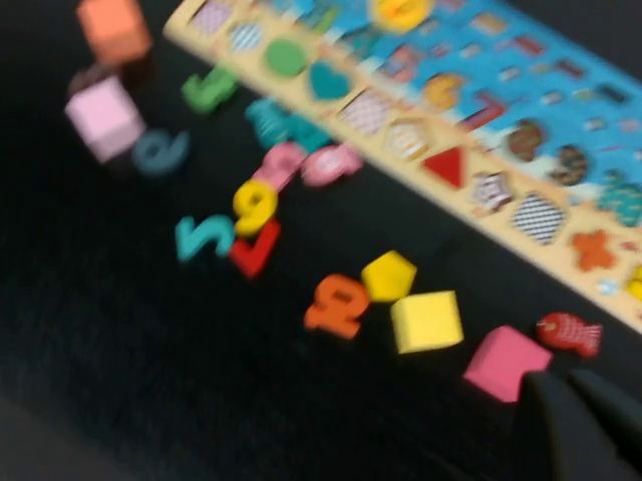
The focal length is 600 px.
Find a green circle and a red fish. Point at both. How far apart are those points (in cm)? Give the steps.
Green circle: at (286, 59), depth ~ 52.4 cm
Red fish: at (560, 330), depth ~ 47.8 cm
Gap in the image plane ~ 31.4 cm
Depth gap = 52.4 - 47.8 = 4.6 cm
Distance = sqrt(gap in the image plane**2 + depth gap**2) = sqrt(31.4**2 + 4.6**2) = 31.7 cm
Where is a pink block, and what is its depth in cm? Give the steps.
Pixel: (507, 355)
Opposite edges: (490, 393), (525, 337)
Span in the image = sqrt((525 - 490)**2 + (393 - 337)**2) = 66 px
Physical span ~ 4.9 cm
Distance = focal length * physical span / span in the image = 600 * 4.9 / 66 = 44.5 cm
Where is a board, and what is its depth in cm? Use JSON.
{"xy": [477, 107], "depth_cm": 52.9}
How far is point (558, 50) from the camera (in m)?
0.55
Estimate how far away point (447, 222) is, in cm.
50.1
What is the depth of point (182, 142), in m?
0.49
